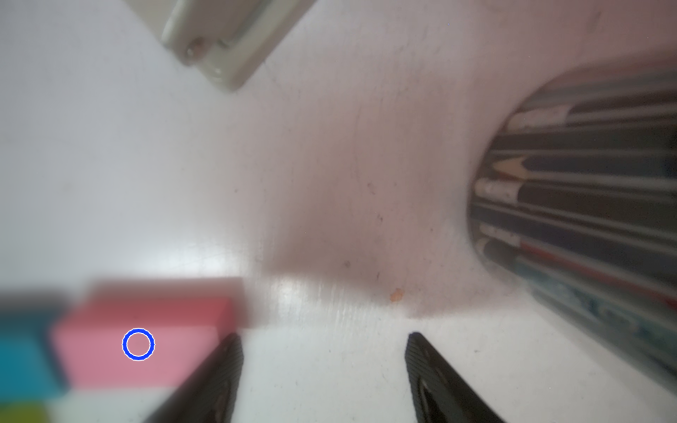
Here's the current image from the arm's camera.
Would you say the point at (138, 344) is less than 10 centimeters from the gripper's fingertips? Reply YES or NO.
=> YES
